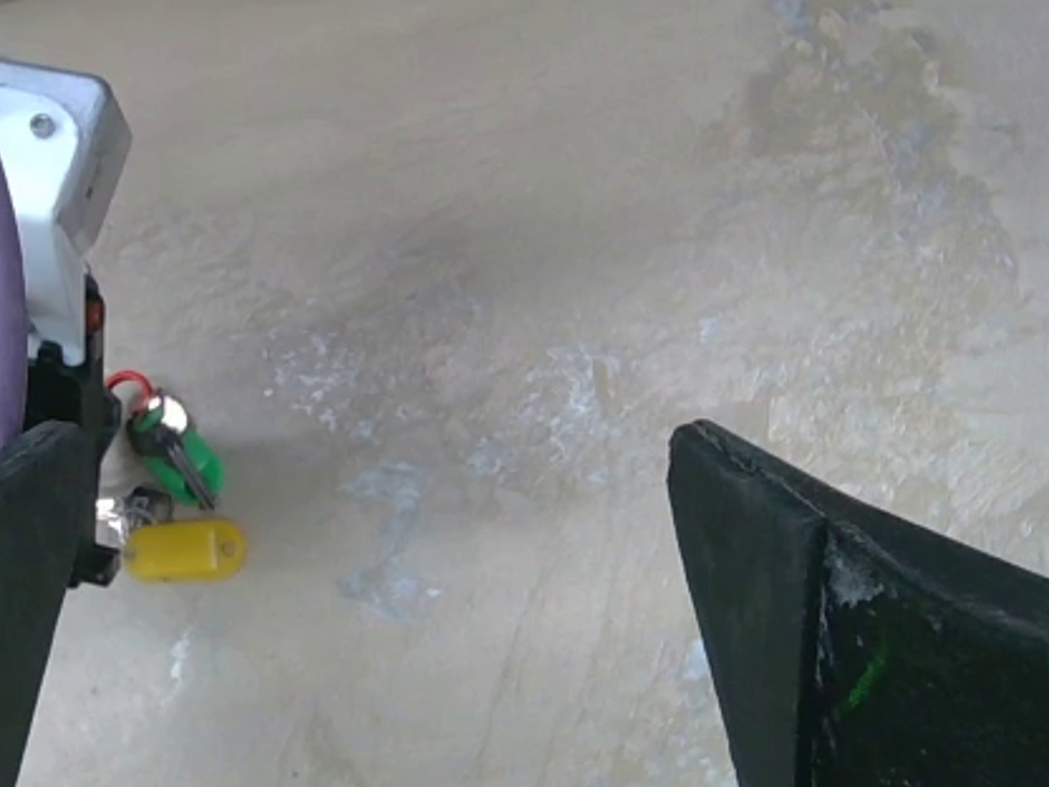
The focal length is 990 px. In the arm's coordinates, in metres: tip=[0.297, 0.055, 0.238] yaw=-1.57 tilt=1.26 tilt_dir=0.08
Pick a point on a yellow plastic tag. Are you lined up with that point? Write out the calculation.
Yellow plastic tag: at (190, 551)
Spot straight below the gripper: (523, 593)
Error right in the image ≈ -0.125 m
Error up in the image ≈ 0.018 m
Image right, in the arm's axes = (cos(yaw), sin(yaw)) = (cos(-1.57), sin(-1.57)) = (0.001, -1.000)
Image up, in the arm's axes = (-sin(yaw), cos(yaw)) = (1.000, 0.001)
Move = error right * image right + error up * image up = -0.125 * (0.001, -1.000) + 0.018 * (1.000, 0.001) = (0.018, 0.125) m
Target = tip + move = (0.297, 0.055) + (0.018, 0.125) = (0.315, 0.180) m
Distance to move = sqrt(0.018^2 + 0.125^2) = 0.126 m
Lined up (within 0.02 m)? 0.126 >= 0.02, so no
